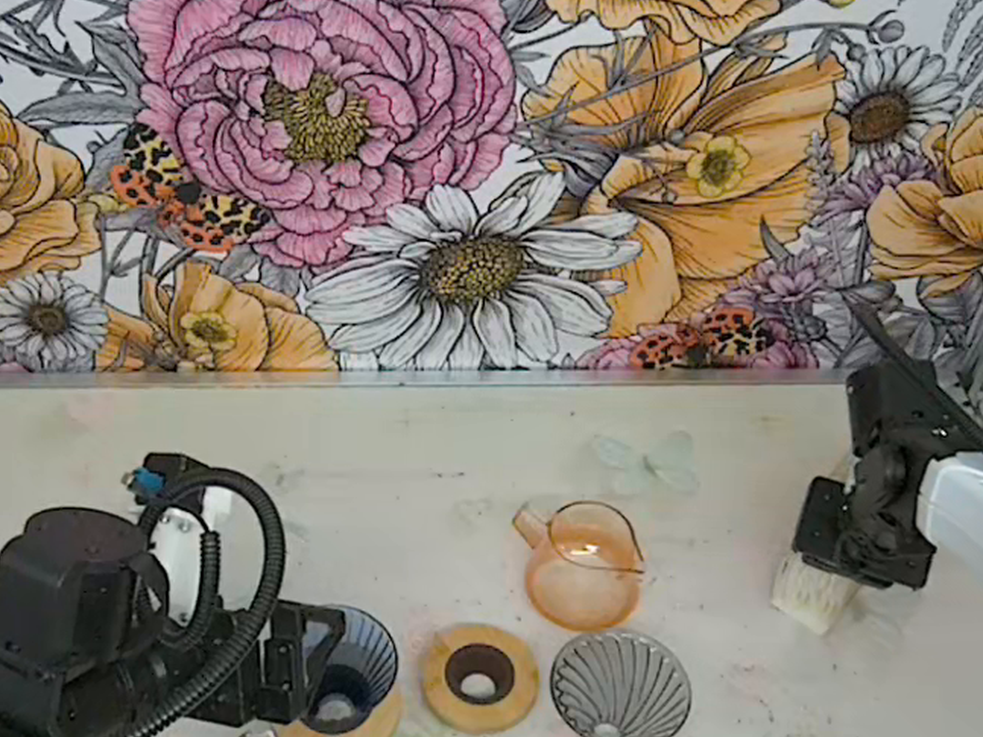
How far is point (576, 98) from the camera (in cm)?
103.2
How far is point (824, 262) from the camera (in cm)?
117.1
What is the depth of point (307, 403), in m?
1.230
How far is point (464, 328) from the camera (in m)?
1.237
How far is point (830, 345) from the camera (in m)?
1.262
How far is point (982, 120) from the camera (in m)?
1.050
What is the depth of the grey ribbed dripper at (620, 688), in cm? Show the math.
Actual size ≈ 10.7 cm
Edges: (575, 733), (666, 643)
Size in pixels = √((666 − 575)² + (733 − 643)²) = 128 px
Focal length ≈ 1150 px
Distance = focal length × actual size / size in pixels = 1150 × 10.7 / 128 = 96.1 cm
